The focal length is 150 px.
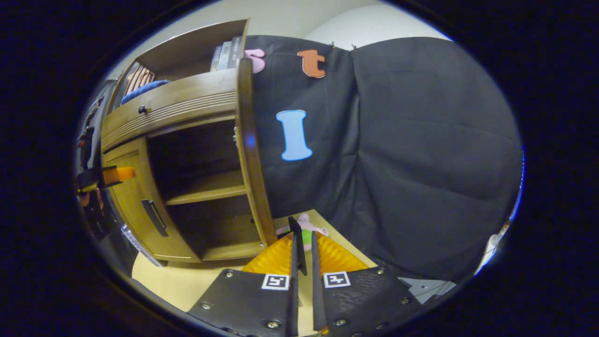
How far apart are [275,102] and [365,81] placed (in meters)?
0.600

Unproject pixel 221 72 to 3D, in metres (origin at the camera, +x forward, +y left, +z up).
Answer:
(0.248, 0.194, 0.277)

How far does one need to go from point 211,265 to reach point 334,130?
98.8 cm

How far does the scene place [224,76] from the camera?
256 millimetres

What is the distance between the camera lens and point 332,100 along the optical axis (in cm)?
78.5

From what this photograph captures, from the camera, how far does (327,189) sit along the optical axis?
0.927m

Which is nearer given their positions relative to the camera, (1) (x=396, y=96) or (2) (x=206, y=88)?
(2) (x=206, y=88)

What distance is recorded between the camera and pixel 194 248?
0.351m

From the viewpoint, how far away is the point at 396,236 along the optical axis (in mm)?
779

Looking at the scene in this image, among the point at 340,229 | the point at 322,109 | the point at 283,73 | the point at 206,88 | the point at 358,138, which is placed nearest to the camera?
the point at 206,88

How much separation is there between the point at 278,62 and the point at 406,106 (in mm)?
747

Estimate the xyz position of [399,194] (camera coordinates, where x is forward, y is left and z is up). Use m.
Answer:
(0.734, -0.584, -0.147)

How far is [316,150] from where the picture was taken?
81.6 centimetres

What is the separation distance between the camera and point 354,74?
0.764 meters

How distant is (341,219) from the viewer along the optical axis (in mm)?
1041

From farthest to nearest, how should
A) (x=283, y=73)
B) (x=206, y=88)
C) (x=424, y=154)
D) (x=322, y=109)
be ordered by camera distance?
(x=322, y=109), (x=283, y=73), (x=424, y=154), (x=206, y=88)

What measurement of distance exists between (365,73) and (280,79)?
0.552m

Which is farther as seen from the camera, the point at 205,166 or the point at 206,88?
the point at 205,166

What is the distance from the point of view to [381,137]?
771 mm

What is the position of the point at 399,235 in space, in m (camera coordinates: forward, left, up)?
(0.754, -0.659, -0.478)

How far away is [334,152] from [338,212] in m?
0.490

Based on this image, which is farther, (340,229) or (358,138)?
(340,229)

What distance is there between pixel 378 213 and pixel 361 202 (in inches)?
6.84
